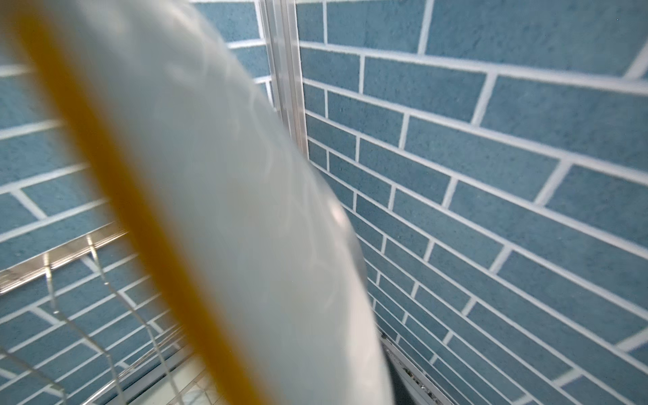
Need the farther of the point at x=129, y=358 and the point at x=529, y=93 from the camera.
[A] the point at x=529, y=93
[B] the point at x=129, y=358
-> [B] the point at x=129, y=358
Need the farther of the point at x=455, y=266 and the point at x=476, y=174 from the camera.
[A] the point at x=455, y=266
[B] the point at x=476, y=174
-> [A] the point at x=455, y=266
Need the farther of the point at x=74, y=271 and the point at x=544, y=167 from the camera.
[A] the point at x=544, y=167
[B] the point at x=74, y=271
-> [B] the point at x=74, y=271
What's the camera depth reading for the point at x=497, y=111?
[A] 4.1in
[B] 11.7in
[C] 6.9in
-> [C] 6.9in
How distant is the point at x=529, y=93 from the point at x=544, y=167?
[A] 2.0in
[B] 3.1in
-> [A] 2.0in
